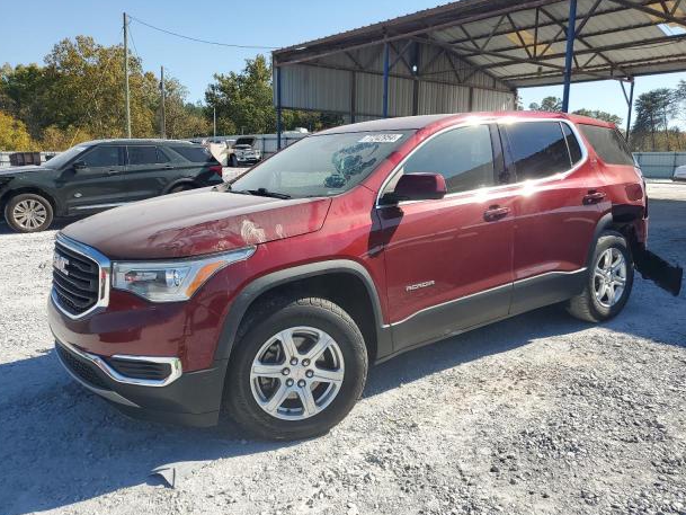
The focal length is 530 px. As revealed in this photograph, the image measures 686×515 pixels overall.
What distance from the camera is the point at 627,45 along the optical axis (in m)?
19.8

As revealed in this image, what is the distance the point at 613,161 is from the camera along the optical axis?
4.69 m

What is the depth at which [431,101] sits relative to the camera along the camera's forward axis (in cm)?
2631

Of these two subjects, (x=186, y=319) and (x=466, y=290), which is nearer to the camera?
(x=186, y=319)

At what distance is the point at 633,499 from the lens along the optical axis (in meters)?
2.33

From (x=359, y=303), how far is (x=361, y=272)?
0.23 m

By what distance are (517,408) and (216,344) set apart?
1842 millimetres

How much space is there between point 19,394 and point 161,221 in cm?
161

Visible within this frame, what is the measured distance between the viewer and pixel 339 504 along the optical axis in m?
2.34

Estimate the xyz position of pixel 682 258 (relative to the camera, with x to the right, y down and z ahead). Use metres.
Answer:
(4.72, 0.02, 7.34)

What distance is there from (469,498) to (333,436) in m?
0.83

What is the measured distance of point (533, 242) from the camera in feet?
12.6

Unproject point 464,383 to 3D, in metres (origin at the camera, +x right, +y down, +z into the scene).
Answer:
(0.81, 0.84, 3.51)

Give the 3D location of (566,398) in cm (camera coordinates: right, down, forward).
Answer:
(139, 88, 328)

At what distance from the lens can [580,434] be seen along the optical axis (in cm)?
286

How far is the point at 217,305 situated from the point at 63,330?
92cm

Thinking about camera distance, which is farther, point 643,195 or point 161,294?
point 643,195

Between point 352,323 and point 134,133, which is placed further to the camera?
point 134,133

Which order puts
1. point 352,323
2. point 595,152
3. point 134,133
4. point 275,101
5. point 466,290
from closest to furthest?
point 352,323 < point 466,290 < point 595,152 < point 275,101 < point 134,133

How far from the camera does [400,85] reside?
25.1 m

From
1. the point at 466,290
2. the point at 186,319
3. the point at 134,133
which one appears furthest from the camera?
the point at 134,133

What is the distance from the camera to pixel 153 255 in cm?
249

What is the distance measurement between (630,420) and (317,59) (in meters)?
21.0
